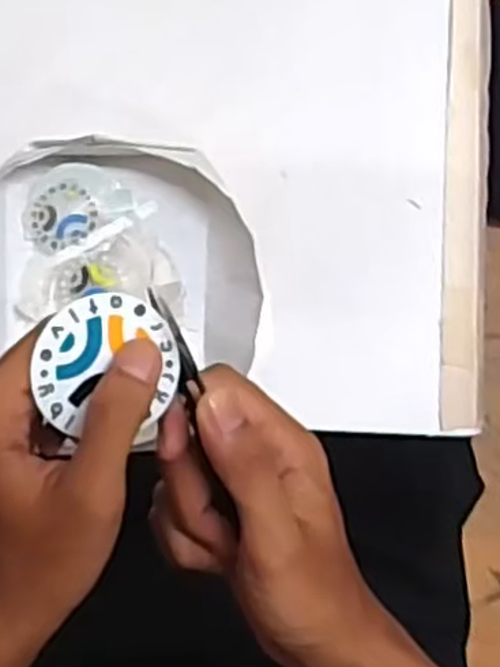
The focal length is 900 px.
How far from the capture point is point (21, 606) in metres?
0.34

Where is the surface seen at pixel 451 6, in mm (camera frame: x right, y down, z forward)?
(127, -209, 589)

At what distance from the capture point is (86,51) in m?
0.56

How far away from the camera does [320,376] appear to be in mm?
563

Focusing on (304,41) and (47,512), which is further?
(304,41)

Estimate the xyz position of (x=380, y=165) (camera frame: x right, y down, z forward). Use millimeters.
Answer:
(80, -105, 574)

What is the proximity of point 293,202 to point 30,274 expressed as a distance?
169 mm

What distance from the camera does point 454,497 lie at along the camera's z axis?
0.70 meters

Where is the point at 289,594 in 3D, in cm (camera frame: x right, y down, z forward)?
(1.4, 10.0, 35.2)

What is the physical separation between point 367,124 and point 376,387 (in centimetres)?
16.5

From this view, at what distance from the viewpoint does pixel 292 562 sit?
0.35m

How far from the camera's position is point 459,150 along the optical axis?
58.3 centimetres

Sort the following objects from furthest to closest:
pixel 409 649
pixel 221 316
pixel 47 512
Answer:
pixel 221 316 > pixel 409 649 > pixel 47 512

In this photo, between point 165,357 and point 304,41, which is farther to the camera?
point 304,41

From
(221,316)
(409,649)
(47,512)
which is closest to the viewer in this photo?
(47,512)

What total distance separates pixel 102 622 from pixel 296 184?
39.6 centimetres

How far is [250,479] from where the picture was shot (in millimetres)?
347

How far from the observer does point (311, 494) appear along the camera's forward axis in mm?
369

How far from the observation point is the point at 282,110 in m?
0.58

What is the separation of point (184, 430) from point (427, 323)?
9.90 inches

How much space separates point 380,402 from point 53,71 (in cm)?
29.1

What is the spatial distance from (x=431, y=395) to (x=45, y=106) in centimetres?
30.0

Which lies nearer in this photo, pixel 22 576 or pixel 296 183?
pixel 22 576
